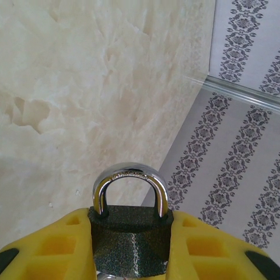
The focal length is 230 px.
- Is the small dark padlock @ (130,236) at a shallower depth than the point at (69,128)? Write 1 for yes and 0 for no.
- 1
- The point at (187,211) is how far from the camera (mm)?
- 749 mm
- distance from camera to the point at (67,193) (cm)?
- 29.2 cm
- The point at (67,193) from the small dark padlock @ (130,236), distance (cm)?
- 23.5 cm
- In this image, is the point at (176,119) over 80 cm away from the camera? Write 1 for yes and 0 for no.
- 0
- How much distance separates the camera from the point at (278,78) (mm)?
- 675 mm
